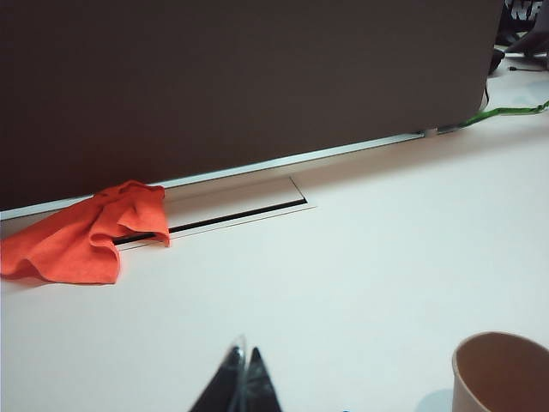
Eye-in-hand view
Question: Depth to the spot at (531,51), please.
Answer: 114.0 cm.

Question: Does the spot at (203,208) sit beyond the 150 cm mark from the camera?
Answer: No.

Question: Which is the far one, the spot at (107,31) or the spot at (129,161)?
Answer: The spot at (129,161).

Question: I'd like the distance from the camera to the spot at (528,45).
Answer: 111.4 cm.

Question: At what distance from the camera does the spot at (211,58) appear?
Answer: 56.9 cm.

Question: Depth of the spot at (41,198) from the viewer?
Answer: 60.5 cm.

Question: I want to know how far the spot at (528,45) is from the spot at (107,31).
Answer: 113.4 cm.

